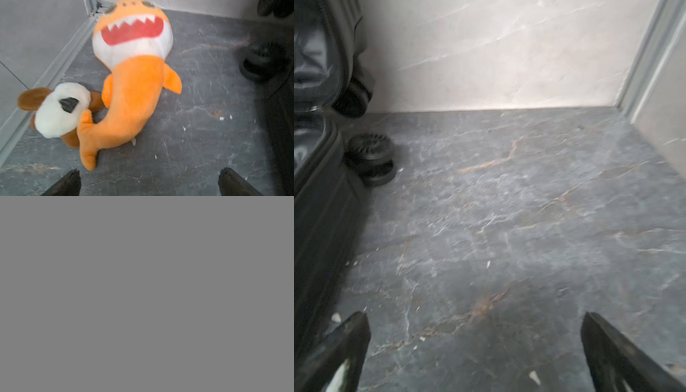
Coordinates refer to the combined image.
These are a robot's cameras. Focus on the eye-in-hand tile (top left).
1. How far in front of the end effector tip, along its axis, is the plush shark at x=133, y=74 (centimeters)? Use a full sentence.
Projected onto the approach axis, the distance from the fingertips to the plush shark at x=133, y=74 comes to 9.7 cm.
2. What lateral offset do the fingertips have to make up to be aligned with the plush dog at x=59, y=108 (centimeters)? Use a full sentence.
The left-right offset of the plush dog at x=59, y=108 with respect to the end effector is 10.7 cm to the left.
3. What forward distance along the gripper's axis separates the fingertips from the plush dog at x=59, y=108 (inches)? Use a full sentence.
Projected onto the approach axis, the distance from the fingertips to the plush dog at x=59, y=108 comes to 3.4 in.
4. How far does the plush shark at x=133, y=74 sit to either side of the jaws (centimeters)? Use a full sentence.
For the fingers to line up with the plush shark at x=133, y=74, the hand should shift 1.8 cm to the left.
